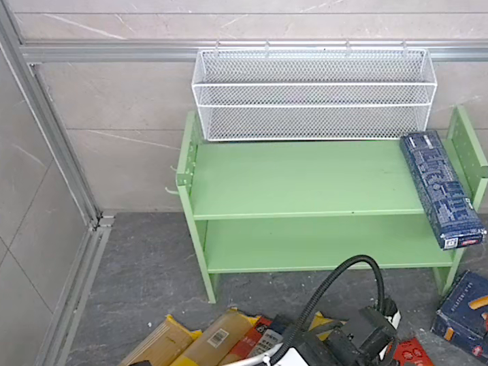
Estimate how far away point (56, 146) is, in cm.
107.1
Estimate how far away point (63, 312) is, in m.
1.105
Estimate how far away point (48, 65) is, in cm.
96.8
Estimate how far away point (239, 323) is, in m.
0.998
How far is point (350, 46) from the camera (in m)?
0.918
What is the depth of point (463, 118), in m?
0.885
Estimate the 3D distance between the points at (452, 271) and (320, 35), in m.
0.520
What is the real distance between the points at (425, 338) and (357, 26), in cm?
61.4
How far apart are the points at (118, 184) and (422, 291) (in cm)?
74.9
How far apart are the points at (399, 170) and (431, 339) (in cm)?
34.6
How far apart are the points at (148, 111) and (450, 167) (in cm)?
62.4
